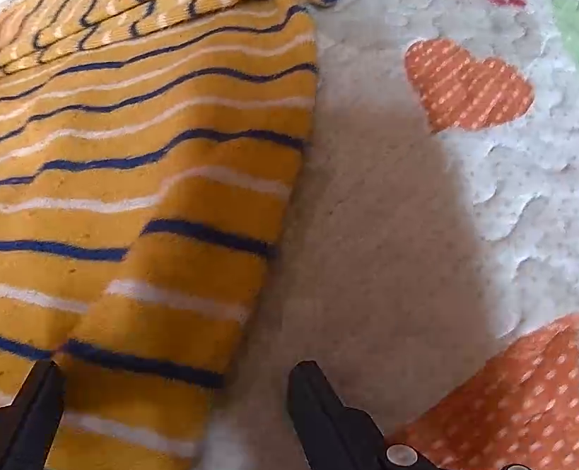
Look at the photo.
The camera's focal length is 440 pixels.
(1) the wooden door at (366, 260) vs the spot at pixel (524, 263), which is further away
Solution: Wooden door not found.
(2) what depth is the sweater at (75, 191) at
Round it. Spell it out.
Solution: Eighteen centimetres.
(3) Distance from the spot at pixel (93, 438) to the spot at pixel (507, 280)? Round it. Spell it out.
Solution: Fourteen centimetres.
(4) Estimate, in the real 3D scene, the distance from the spot at pixel (202, 63) to the spot at pixel (30, 119). Round it. Spell it out.
Solution: Twelve centimetres.
(5) Point to a quilt.
Solution: (499, 191)
